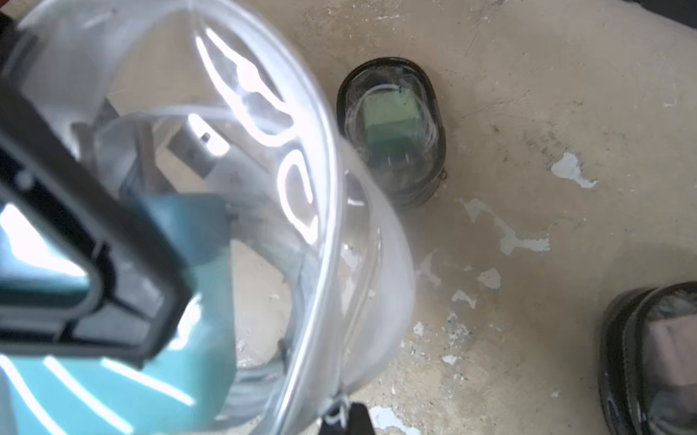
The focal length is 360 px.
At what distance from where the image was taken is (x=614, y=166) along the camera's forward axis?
267 millimetres

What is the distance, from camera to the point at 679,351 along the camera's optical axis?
20.0 cm

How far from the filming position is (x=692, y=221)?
0.25 metres

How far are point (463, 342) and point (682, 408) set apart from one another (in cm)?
11.2

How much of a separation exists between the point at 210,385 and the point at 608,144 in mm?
308

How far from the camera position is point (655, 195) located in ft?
0.84

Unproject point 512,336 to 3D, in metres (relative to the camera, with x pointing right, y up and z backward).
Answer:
(0.109, -0.073, -0.242)

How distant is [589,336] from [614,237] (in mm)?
67

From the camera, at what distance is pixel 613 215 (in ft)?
0.84

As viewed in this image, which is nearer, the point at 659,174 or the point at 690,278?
the point at 690,278

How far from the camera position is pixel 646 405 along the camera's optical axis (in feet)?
0.63

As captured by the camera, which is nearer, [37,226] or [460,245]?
[37,226]

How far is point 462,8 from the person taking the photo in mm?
324

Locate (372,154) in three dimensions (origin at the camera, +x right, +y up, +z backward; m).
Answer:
(0.017, 0.043, -0.263)

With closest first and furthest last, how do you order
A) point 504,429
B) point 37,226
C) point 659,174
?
point 37,226
point 504,429
point 659,174

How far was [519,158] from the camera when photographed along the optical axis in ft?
0.91

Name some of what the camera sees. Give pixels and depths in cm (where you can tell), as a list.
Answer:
- teal plug (143, 372)
- green plug (392, 139): 25.7 cm

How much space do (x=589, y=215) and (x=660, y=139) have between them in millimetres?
78
